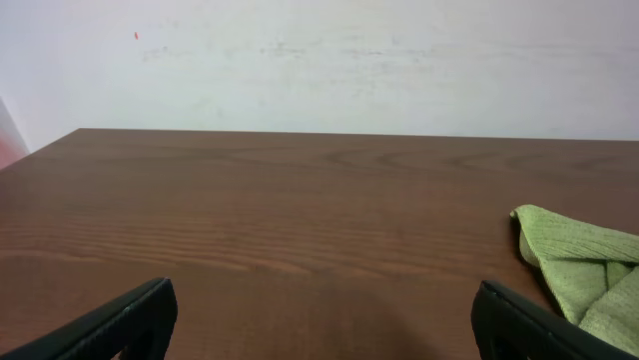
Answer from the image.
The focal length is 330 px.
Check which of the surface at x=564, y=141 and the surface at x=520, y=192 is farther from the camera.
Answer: the surface at x=564, y=141
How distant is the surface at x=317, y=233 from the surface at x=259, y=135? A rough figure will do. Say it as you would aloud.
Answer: three hundred ten millimetres
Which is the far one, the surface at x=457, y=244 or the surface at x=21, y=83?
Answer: the surface at x=21, y=83
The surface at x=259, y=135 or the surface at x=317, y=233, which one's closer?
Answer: the surface at x=317, y=233
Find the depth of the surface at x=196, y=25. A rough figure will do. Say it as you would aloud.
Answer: five hundred seventy-five millimetres
